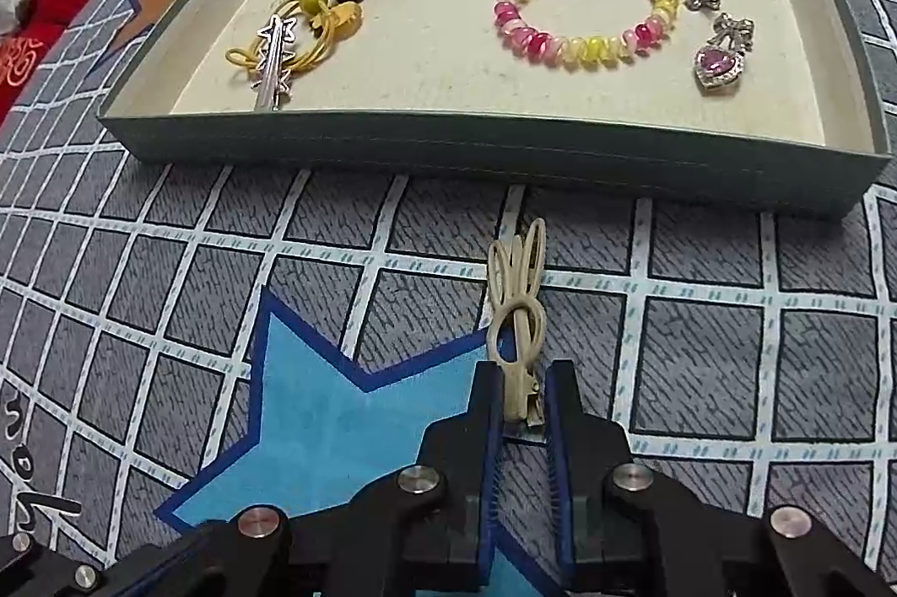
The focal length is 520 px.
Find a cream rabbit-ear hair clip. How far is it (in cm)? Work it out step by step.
Location: (516, 260)
Edges: (491, 321), (545, 322)
Span in pixels = √((545 − 491)² + (322 − 321)²) = 54 px
Physical span ≈ 1.4 cm
Depth = focal length × physical span ÷ span in pixels = 520 × 1.4 ÷ 54 = 13.5 cm
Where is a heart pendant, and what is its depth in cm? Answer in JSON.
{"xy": [718, 67], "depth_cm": 16.6}
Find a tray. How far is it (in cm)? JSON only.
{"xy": [423, 89], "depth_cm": 18.3}
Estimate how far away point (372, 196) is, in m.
0.17
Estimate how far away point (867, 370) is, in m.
0.12
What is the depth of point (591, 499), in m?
0.08
